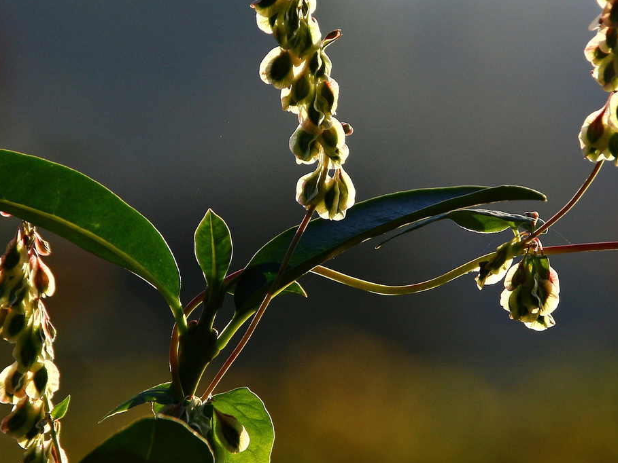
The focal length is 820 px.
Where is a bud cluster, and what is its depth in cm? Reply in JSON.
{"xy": [30, 377], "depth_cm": 13.5}
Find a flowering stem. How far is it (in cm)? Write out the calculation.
Location: (262, 307)
Edges: (207, 398), (312, 208)
Size in the image = √((312 − 207)² + (398 − 208)²) = 217 px
Real size ≈ 3.7 cm
Depth = focal length × real size ÷ size in the image = 820 × 3.7 ÷ 217 = 14.0 cm
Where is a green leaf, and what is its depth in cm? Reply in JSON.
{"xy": [49, 207], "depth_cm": 13.6}
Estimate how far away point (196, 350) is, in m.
0.139
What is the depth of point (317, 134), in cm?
12.8
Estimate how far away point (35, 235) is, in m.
0.138
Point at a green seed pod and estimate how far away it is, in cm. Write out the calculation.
Location: (532, 293)
Edges: (531, 256), (533, 329)
Size in the image = √((533 − 531)² + (329 − 256)²) = 73 px
Real size ≈ 1.2 cm
Depth = focal length × real size ÷ size in the image = 820 × 1.2 ÷ 73 = 13.5 cm
